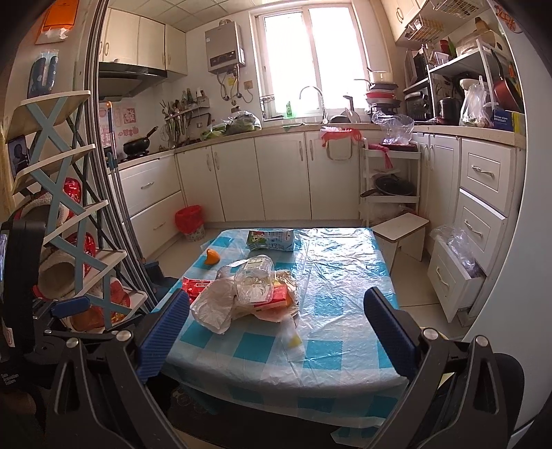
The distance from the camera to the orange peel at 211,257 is 55.0 cm.
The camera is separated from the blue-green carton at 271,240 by 56.0 cm.
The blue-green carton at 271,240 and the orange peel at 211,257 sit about 16.8 cm from each other.
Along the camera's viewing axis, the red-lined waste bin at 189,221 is 161.6 cm out.
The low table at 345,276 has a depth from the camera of 44.3 cm.
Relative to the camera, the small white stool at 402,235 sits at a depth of 89.1 cm.
